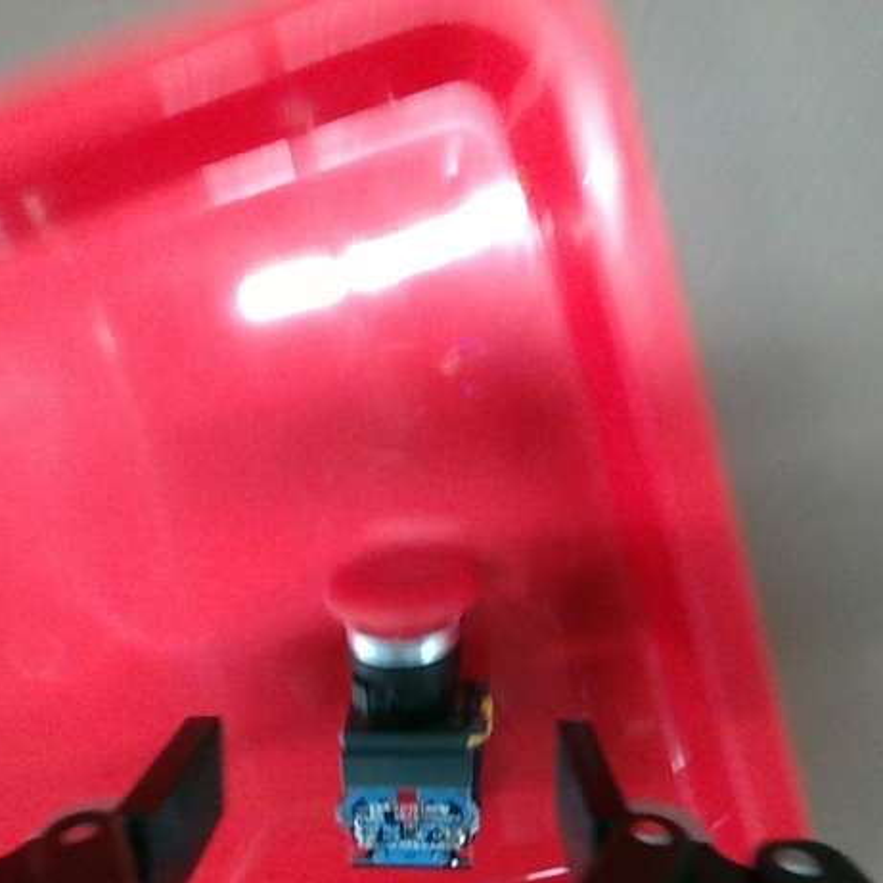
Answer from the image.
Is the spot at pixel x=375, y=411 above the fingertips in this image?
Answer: Yes.
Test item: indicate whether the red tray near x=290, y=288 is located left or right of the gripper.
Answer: Left, as far as I can tell.
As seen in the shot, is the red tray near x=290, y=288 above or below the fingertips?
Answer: The red tray near x=290, y=288 appears above the fingertips in the shot.
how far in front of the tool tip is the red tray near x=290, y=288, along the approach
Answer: Looks like 3.2 cm.
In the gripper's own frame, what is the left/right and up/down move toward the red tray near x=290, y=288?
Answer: Move the gripper 2.6 cm to the left and 10.5 cm up.
